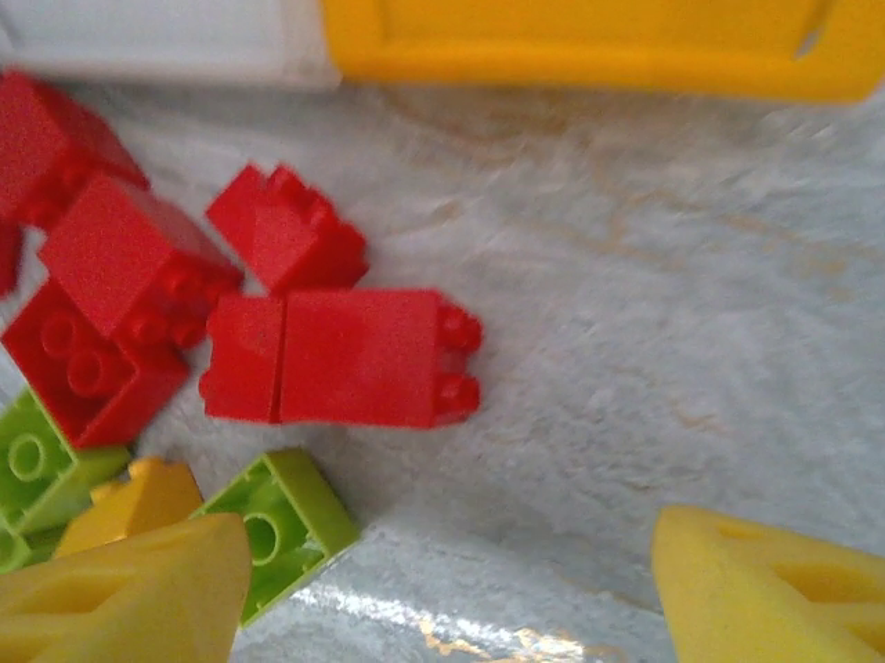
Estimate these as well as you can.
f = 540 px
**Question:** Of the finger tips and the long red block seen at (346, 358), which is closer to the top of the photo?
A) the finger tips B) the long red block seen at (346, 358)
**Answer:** B

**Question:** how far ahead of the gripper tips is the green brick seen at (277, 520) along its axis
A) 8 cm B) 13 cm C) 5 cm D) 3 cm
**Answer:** D

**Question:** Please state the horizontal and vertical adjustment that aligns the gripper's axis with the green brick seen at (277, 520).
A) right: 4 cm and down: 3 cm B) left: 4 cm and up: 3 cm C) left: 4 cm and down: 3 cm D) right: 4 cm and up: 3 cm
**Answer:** C

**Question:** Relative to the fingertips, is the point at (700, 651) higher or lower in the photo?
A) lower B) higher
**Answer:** A

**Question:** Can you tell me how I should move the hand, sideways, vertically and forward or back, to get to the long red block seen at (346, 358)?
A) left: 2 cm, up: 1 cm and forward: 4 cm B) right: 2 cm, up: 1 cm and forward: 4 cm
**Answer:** A

